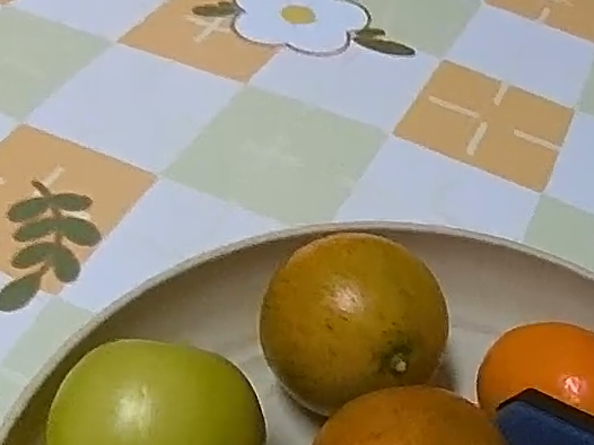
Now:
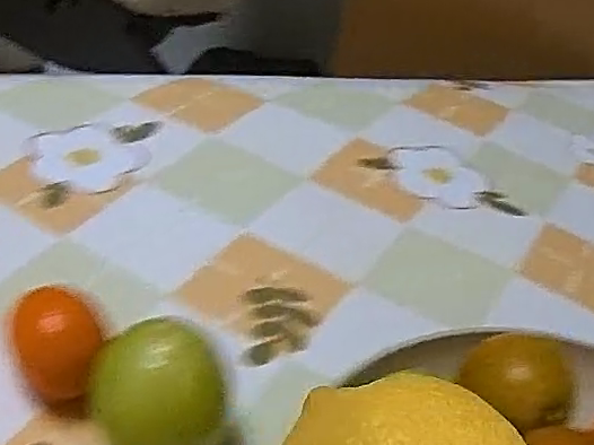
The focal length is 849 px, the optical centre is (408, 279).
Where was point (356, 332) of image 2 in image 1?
[146, 246]
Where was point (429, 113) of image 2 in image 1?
out of view
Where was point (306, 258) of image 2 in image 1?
[98, 147]
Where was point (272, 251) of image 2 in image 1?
[55, 144]
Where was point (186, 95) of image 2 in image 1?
out of view
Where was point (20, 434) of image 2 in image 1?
out of view
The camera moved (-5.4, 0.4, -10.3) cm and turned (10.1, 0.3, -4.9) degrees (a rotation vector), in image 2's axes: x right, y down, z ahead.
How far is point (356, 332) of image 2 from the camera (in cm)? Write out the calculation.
Match in image 1: (146, 246)
Lens distortion: too large to triangulate
Estimated depth ≈ 33.5 cm
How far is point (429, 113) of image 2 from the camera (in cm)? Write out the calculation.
Match in image 1: out of view, so can't triangulate
Estimated depth ≈ 48.8 cm
